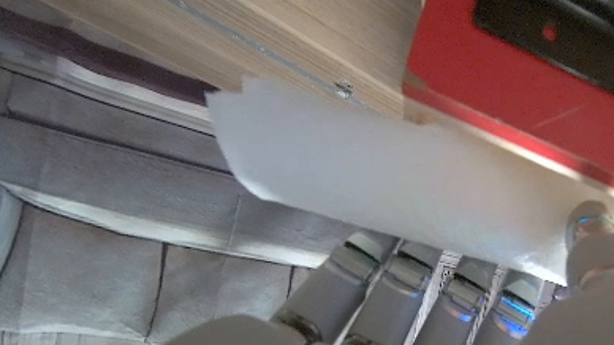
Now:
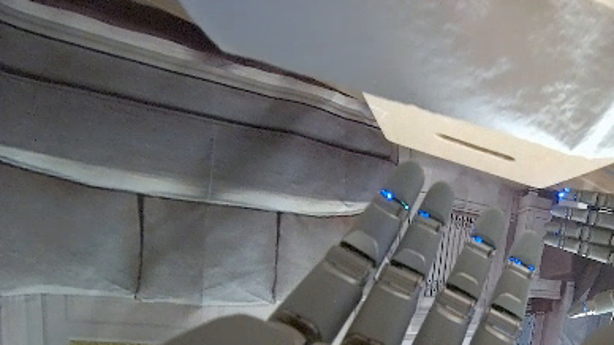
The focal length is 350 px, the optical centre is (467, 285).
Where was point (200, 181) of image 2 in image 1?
[222, 233]
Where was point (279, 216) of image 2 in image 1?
[292, 269]
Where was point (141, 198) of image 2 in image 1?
[166, 247]
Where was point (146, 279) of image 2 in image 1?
[158, 323]
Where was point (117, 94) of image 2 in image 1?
[159, 153]
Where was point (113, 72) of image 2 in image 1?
[158, 134]
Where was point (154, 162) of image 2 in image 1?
[182, 214]
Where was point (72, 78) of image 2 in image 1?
[121, 139]
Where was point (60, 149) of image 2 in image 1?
[100, 200]
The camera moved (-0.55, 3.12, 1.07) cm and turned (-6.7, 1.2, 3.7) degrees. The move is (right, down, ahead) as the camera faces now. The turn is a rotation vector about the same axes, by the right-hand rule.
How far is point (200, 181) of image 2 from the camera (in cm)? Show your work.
Match in image 1: (222, 233)
Lens distortion: small, but non-square pixels can throw off triangulation
Depth ≈ 53.9 cm
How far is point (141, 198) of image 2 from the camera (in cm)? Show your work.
Match in image 1: (166, 247)
Lens distortion: small, but non-square pixels can throw off triangulation
Depth ≈ 52.0 cm
